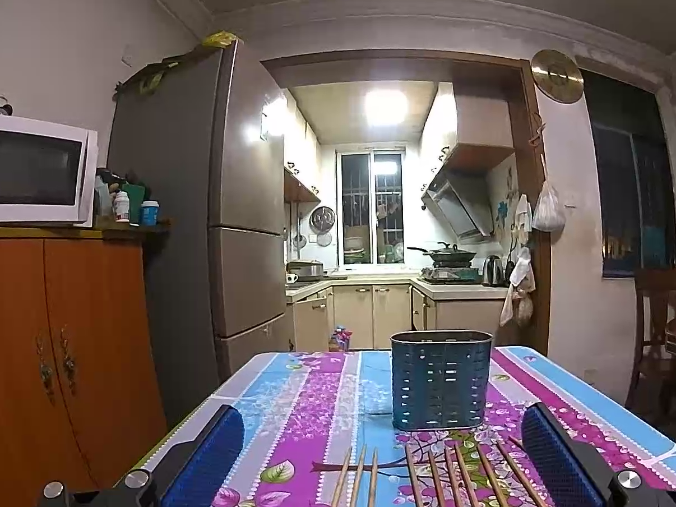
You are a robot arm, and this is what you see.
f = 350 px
> where is the fridge seen at (195, 139) relative to the blue perforated utensil holder seen at (438, 369) in camera left/right, up/down, forward/back terms? [centimeters] Roughly is fine.
left by 70 centimetres, then up by 64 centimetres, then forward by 45 centimetres
> Is the blue perforated utensil holder seen at (438, 369) too wide for the jaws at an opening of 6 centimetres? (yes/no)
yes
